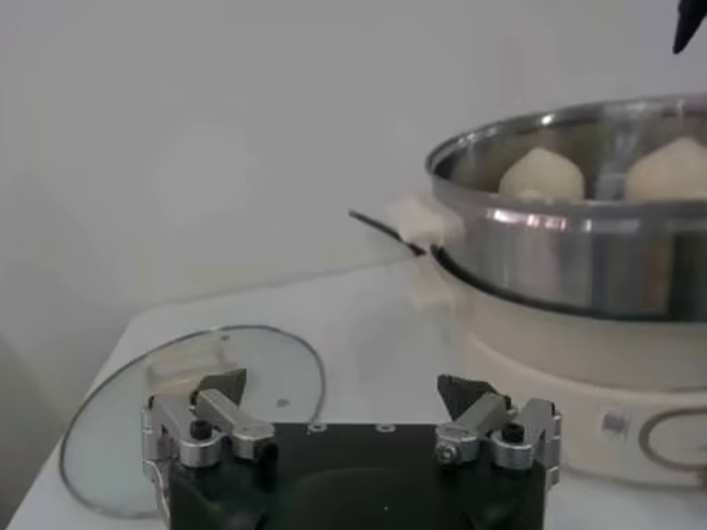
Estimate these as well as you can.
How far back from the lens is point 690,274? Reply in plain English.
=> 10.6 in.
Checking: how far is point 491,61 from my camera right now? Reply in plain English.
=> Point 491,61 sits about 24.7 in away.
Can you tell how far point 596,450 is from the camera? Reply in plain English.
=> The depth is 13.4 in.
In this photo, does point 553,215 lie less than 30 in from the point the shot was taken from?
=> yes
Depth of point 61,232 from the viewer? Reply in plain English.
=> 25.4 in or so.
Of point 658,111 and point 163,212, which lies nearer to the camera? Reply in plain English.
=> Point 658,111, it seems.
